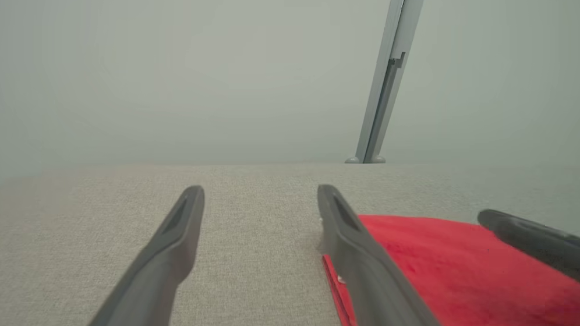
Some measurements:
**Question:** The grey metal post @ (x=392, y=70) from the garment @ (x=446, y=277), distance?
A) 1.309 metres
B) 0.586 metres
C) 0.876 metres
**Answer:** B

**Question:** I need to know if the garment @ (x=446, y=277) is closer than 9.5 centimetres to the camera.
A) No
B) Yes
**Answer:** A

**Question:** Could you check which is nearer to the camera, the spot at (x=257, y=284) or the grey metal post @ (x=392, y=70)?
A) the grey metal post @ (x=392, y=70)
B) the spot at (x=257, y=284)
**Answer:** B

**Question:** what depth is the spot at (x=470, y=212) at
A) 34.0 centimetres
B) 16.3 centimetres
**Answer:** A

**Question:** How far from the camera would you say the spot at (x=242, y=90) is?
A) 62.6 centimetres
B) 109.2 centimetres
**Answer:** A

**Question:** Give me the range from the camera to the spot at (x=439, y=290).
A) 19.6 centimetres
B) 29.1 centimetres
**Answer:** A

